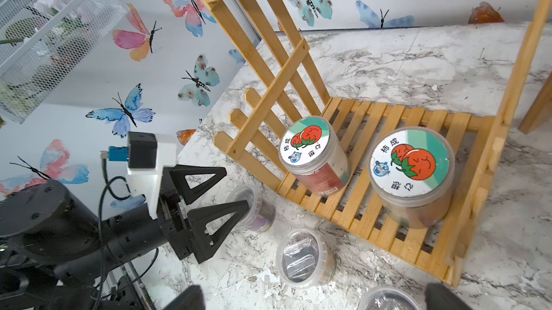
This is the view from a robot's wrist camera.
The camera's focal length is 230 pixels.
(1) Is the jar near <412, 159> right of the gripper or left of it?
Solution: Hmm, right.
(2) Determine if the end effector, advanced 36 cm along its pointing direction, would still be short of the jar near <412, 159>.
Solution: No.
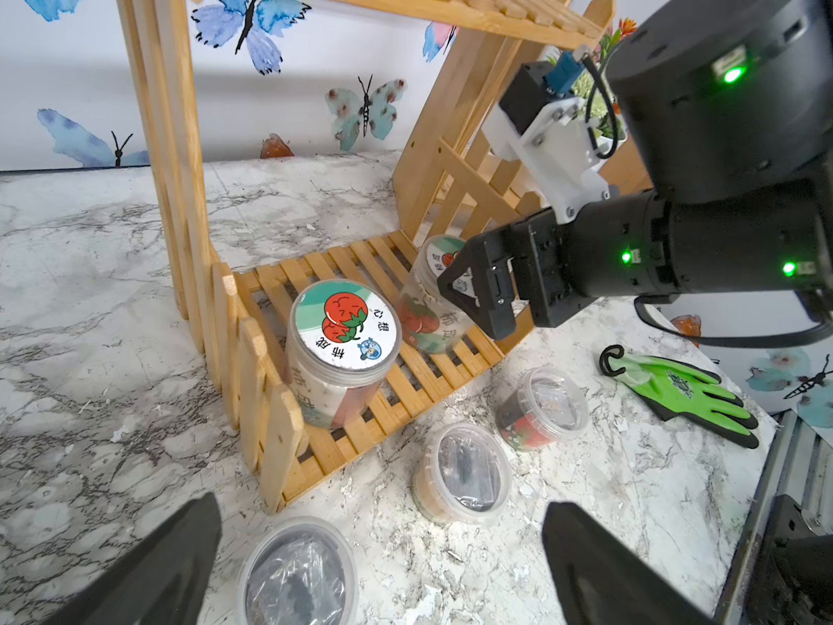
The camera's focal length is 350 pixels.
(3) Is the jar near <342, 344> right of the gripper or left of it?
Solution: Hmm, left.
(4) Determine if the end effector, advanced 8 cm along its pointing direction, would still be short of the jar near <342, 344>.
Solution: Yes.
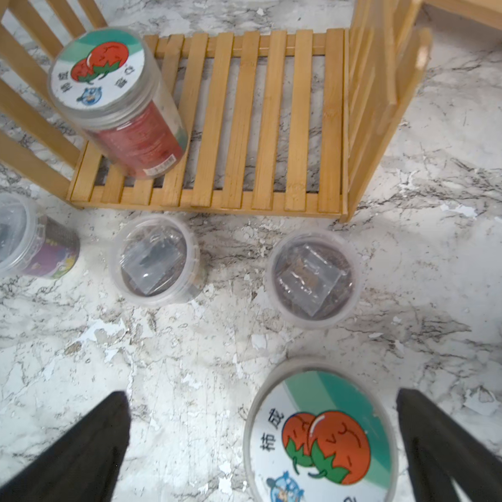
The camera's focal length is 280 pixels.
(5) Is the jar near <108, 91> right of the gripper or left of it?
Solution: Hmm, left.
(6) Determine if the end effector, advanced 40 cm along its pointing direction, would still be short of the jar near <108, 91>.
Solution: No.
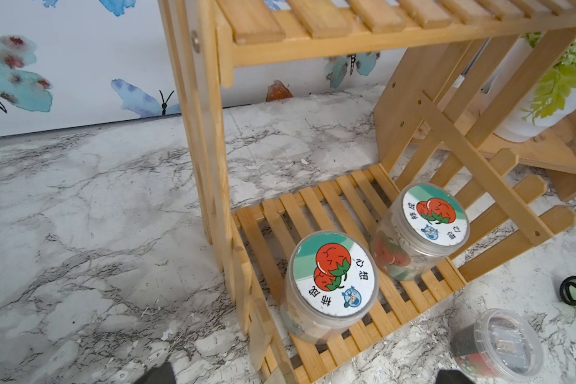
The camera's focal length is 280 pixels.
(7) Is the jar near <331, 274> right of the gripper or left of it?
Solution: Hmm, right.
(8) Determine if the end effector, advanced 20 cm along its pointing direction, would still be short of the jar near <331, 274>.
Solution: No.
